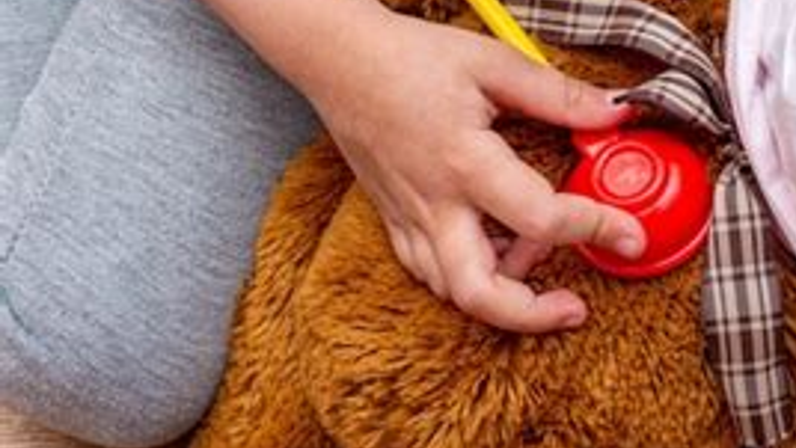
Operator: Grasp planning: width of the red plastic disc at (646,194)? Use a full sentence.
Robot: To grasp the red plastic disc at (646,194), the gripper must open about 4.6 cm.
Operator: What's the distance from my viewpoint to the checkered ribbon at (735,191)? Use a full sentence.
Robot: The range from the camera to the checkered ribbon at (735,191) is 79.3 cm.
